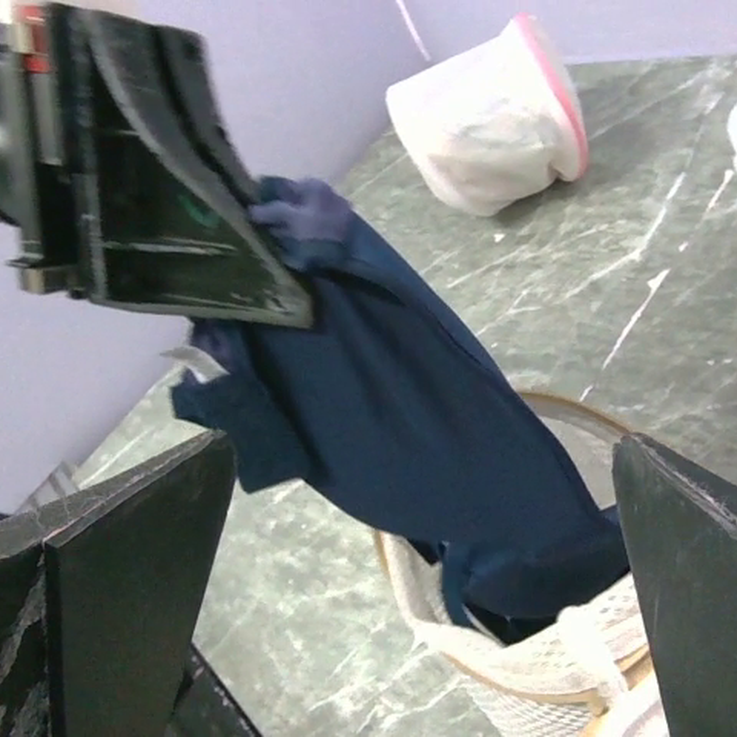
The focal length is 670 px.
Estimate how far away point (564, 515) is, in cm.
24.1
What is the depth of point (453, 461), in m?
0.244
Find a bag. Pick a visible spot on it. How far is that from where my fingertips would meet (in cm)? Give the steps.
Where the fingertips would meet: at (422, 449), depth: about 14.9 cm
Bag: at (482, 111), depth: about 56.6 cm
Ahead = object depth - fingertip depth = 56.6 - 14.9 = 41.7 cm
Right of the fingertips: about 3.5 cm
Down from the fingertips: about -23.5 cm
Straight-line distance = sqrt(ahead^2 + right^2 + down^2) = sqrt(41.7^2 + 3.5^2 + (-23.5)^2) = 48.0 cm
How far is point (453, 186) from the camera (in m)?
0.589
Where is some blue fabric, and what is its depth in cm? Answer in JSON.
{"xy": [366, 406], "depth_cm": 24.7}
